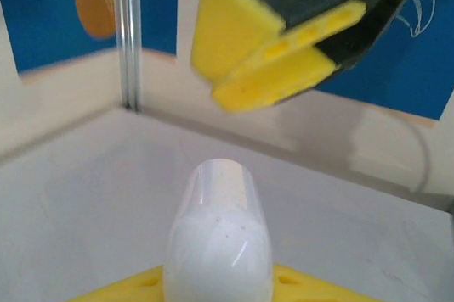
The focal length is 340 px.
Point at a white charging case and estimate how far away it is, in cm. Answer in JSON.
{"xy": [216, 267], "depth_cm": 5.6}
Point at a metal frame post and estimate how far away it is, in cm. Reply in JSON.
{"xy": [127, 30], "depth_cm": 76.0}
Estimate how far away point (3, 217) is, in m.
0.464
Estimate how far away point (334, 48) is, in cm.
16.8
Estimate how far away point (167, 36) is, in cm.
74.1
